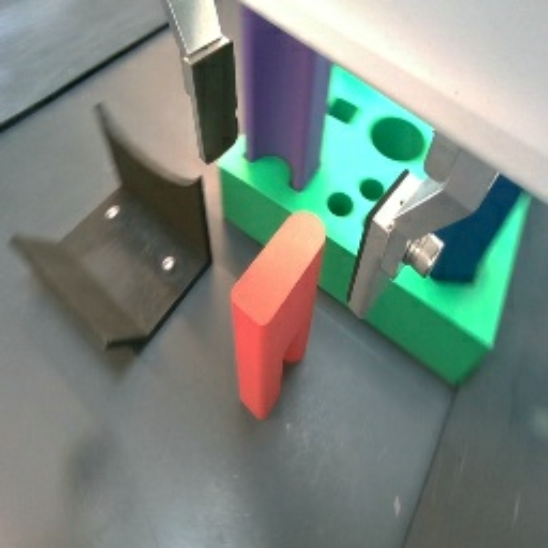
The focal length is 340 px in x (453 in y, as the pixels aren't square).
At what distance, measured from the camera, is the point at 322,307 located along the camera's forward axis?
0.284 meters

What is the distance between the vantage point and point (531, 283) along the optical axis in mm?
260

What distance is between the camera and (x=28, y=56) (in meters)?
0.395

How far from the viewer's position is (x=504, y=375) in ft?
0.742

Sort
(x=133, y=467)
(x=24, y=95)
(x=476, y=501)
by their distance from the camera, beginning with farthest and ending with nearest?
(x=24, y=95) > (x=133, y=467) > (x=476, y=501)

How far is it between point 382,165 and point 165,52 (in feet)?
1.128

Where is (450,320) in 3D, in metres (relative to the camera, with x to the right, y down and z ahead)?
(0.123, 0.023, 0.223)

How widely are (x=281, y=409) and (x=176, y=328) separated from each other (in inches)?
3.86

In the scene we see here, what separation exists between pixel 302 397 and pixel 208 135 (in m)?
0.158

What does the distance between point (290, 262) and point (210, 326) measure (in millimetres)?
118

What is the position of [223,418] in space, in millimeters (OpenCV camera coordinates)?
(-32, 78, 239)

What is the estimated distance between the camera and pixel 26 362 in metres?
0.256

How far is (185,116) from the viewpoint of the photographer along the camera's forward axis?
15.77 inches

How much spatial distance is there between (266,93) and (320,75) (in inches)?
1.95

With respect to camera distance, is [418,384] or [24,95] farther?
[24,95]

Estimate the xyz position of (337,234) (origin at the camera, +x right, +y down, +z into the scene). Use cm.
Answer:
(5.3, -2.3, 25.4)

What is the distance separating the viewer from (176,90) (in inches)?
16.76

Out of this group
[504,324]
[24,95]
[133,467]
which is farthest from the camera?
[24,95]

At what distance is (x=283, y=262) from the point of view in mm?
177

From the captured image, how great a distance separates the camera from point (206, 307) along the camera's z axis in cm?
28.2

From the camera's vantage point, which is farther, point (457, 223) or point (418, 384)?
point (418, 384)

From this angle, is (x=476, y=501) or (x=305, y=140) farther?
(x=305, y=140)

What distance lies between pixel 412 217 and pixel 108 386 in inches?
9.21
